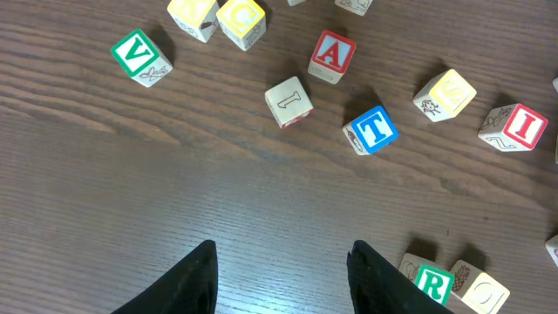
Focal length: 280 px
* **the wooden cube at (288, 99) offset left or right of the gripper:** 0.6 centimetres right
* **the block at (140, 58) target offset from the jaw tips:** 11.2 centimetres left, 4.4 centimetres up, 16.5 centimetres forward
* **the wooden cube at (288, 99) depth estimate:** 22.6 centimetres
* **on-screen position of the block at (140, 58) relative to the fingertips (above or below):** above
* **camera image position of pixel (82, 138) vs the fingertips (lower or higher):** higher
